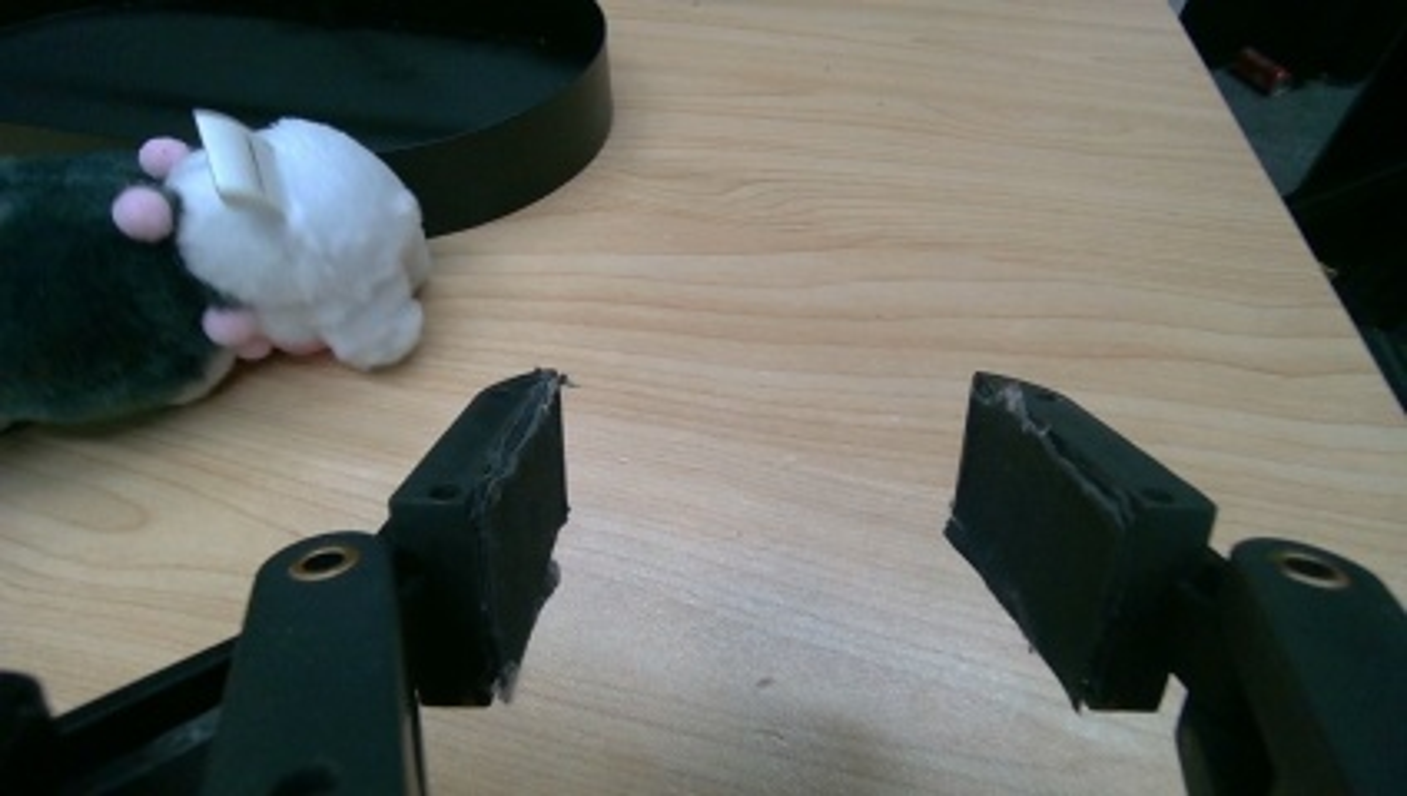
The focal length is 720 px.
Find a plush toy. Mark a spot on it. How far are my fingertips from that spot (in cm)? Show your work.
Where the fingertips would meet: pixel (759, 439), depth ~ 11.2 cm
Plush toy: pixel (230, 250), depth ~ 15.4 cm
Forward = object depth - fingertip depth = 15.4 - 11.2 = 4.2 cm
Right of the fingertips ~ -11.0 cm
Down from the fingertips ~ -3.8 cm
Total distance = sqrt(forward**2 + right**2 + down**2) = sqrt(4.2**2 + (-11.0)**2 + (-3.8)**2) = 12.4 cm
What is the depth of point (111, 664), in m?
0.133
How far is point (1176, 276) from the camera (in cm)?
21.0
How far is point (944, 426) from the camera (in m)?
0.172
